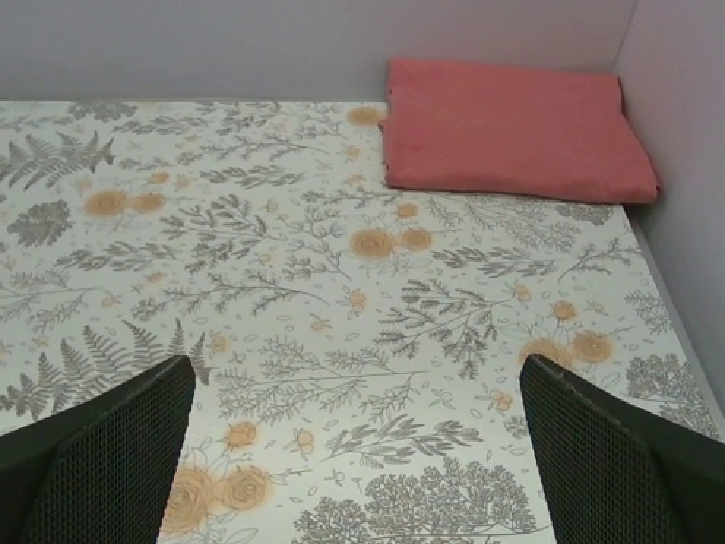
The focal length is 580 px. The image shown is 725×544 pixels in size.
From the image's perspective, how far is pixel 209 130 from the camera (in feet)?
2.096

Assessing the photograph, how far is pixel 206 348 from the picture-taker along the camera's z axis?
1.456 ft

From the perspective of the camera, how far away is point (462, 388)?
421 mm

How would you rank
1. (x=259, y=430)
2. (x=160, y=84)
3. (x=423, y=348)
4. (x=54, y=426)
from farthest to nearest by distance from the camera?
(x=160, y=84) > (x=423, y=348) > (x=259, y=430) > (x=54, y=426)

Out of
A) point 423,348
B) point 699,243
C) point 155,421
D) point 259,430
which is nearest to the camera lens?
point 155,421

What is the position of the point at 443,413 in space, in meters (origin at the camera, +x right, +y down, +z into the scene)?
(0.058, 0.101, 0.408)

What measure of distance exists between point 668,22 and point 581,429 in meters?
0.585

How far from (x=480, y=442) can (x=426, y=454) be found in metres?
0.039

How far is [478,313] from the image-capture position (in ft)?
1.536

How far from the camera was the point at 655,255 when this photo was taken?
556 millimetres

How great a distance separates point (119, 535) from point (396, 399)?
0.323 m

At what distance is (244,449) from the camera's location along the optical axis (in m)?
0.388

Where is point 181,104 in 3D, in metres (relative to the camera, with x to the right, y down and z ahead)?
(-0.210, -0.194, 0.672)

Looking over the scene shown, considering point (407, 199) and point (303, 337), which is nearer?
point (303, 337)

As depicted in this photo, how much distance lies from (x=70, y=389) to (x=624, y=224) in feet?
1.627

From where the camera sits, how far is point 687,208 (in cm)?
50.8

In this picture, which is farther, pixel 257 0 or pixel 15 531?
pixel 257 0

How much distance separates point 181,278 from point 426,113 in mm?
306

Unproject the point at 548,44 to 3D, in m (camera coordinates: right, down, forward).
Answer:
(0.214, -0.261, 0.666)

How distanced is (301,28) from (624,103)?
37.2cm

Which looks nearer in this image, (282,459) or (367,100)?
(282,459)

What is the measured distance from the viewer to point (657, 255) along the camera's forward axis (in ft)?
1.824

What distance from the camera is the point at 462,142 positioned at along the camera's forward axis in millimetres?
584
